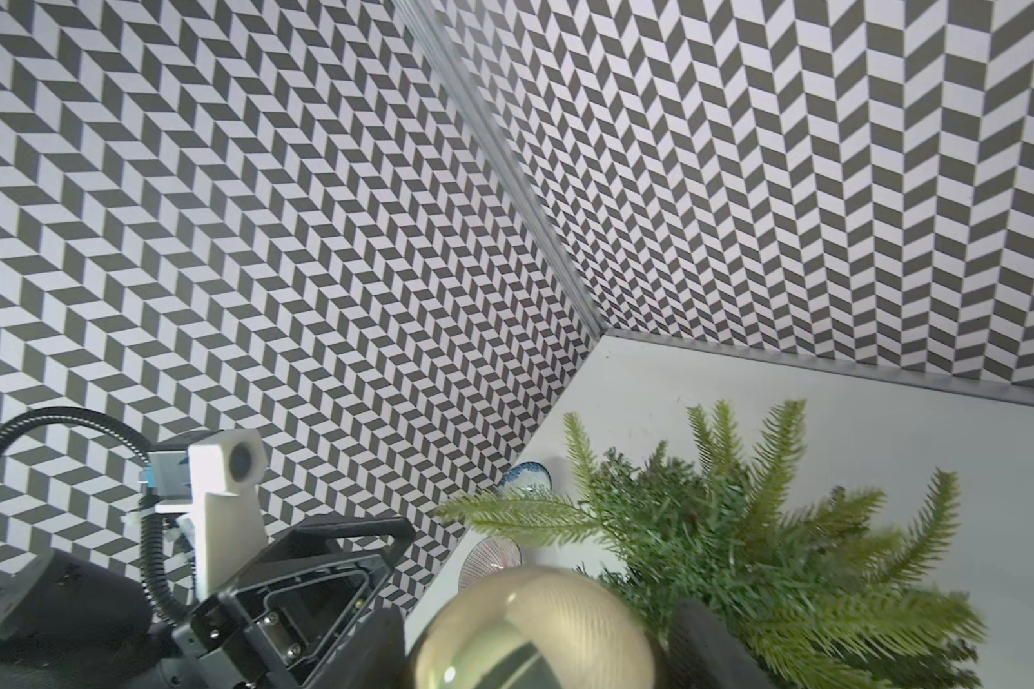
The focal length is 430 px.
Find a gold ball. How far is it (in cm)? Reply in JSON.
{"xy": [536, 670], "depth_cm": 6.7}
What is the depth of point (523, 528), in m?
0.28
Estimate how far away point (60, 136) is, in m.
0.44
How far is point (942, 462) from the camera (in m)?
0.47
